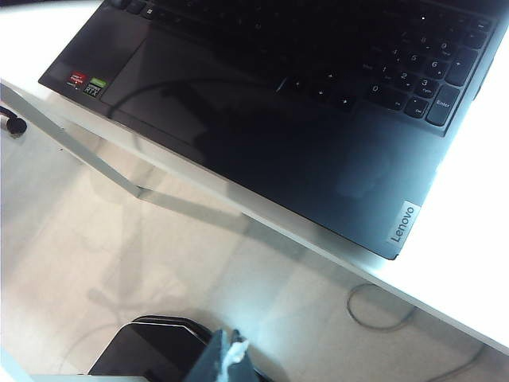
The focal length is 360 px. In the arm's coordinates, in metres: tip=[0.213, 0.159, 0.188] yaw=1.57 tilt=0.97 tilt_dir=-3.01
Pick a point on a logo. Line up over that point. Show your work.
Logo: pixel (398, 234)
Where the gripper would land: (326, 345)
Gap right in the image ≈ 0.072 m
Gap up in the image ≈ 0.065 m
Image right, in the arm's axes = (cos(yaw), sin(yaw)) = (cos(1.57), sin(1.57)) = (0.001, 1.000)
Image up, in the arm's axes = (-sin(yaw), cos(yaw)) = (-1.000, 0.001)
Move = gap right * image right + gap up * image up = 0.072 * (0.001, 1.000) + 0.065 * (-1.000, 0.001) = (-0.065, 0.072) m
Goal = tip + move = (0.213, 0.159) + (-0.065, 0.072) = (0.148, 0.231) m
Distance to move = sqrt((-0.065)^2 + 0.072^2) = 0.097 m
Lined up before moving (within 0.02 m)? 0.097 >= 0.02, so no
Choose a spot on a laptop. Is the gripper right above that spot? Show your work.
Laptop: pixel (328, 105)
Where the gripper would land: (326, 345)
Gap right in the image ≈ 0.032 m
Gap up in the image ≈ 0.170 m
Image right, in the arm's axes = (cos(yaw), sin(yaw)) = (cos(1.57), sin(1.57)) = (0.001, 1.000)
Image up, in the arm's axes = (-sin(yaw), cos(yaw)) = (-1.000, 0.001)
Move = gap right * image right + gap up * image up = 0.032 * (0.001, 1.000) + 0.170 * (-1.000, 0.001) = (-0.170, 0.032) m
Goal = tip + move = (0.213, 0.159) + (-0.170, 0.032) = (0.043, 0.191) m
Distance to move = sqrt((-0.170)^2 + 0.032^2) = 0.173 m
Lined up (within 0.02 m)? 0.173 >= 0.02, so no
